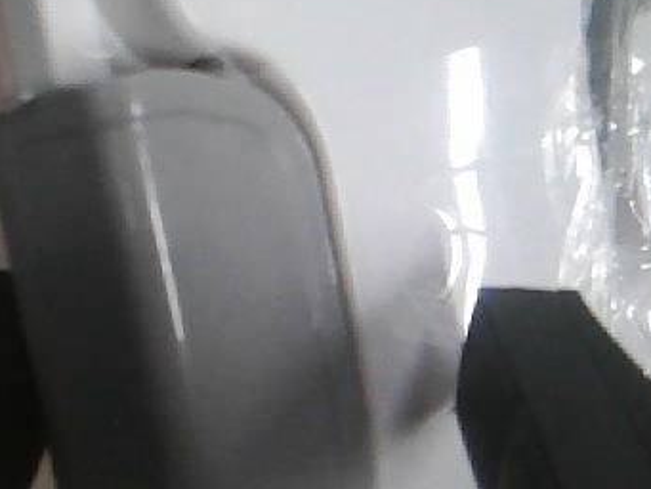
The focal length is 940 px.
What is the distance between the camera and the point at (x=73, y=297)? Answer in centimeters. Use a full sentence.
In this image, the depth of the point at (x=73, y=297) is roughly 8.5 cm.
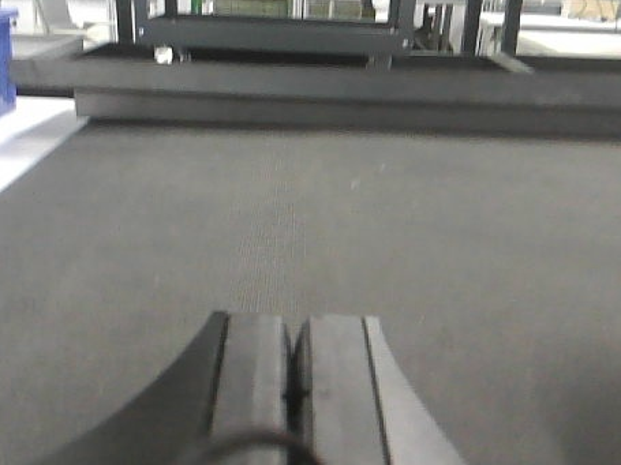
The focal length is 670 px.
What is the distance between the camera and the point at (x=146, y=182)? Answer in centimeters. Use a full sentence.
In this image, the depth of the point at (x=146, y=182) is roughly 72.4 cm.
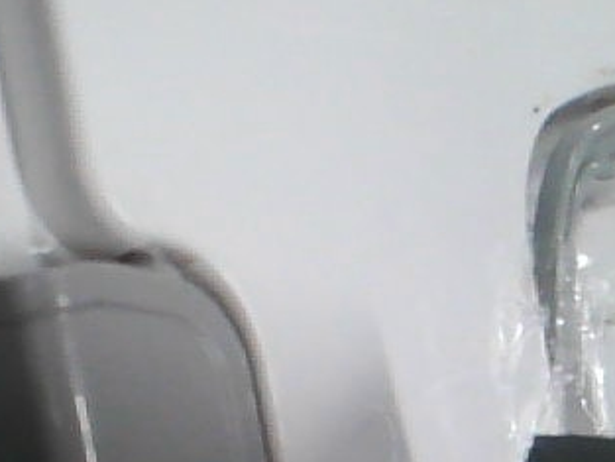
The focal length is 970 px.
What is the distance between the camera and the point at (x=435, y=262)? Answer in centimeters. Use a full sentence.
In this image, the depth of the point at (x=435, y=262) is roughly 13.4 cm.
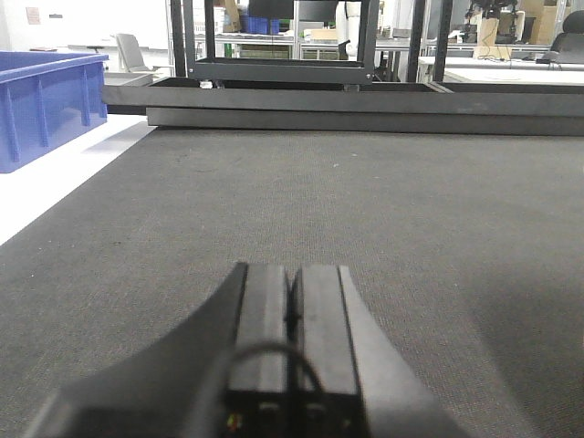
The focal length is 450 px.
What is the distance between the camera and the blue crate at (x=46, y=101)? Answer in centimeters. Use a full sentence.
In this image, the depth of the blue crate at (x=46, y=101) is roughly 80.2 cm.
